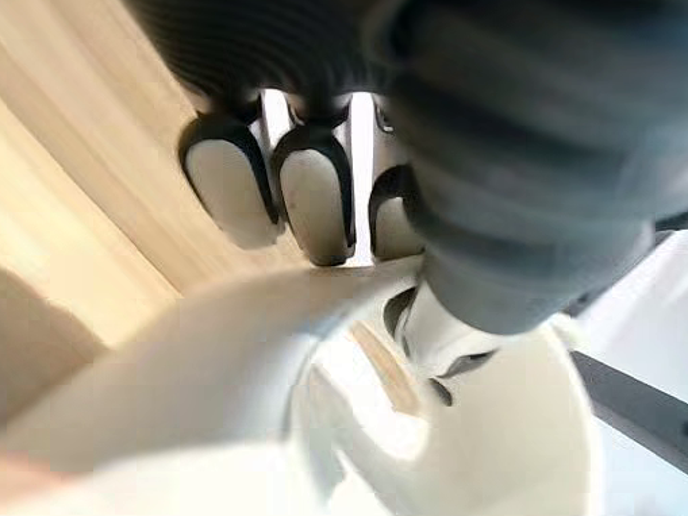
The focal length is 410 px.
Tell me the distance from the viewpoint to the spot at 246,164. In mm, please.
88mm

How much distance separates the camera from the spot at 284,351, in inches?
4.0in

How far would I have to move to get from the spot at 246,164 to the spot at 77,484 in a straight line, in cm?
8.9cm

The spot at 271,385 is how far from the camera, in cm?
9.7cm

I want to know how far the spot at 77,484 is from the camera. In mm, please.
101mm

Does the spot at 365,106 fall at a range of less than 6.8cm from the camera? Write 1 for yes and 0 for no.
0

